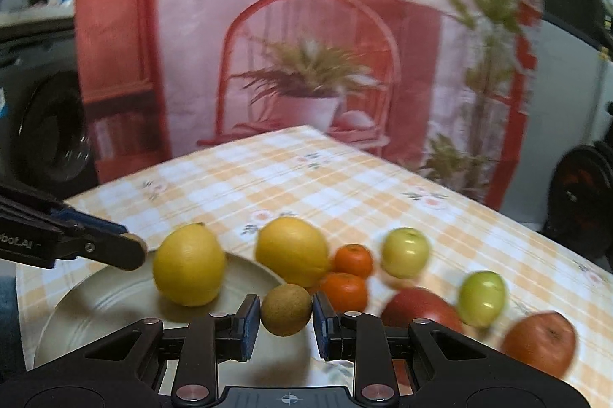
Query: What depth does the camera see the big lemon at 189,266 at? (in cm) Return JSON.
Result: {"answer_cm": 21.0}
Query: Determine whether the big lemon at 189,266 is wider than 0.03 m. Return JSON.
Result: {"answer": true}
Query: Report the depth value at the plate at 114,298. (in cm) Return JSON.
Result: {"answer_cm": 23.2}
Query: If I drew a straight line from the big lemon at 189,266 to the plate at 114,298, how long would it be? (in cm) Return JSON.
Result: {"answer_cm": 8.7}
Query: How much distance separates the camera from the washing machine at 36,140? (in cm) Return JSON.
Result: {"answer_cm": 77.6}
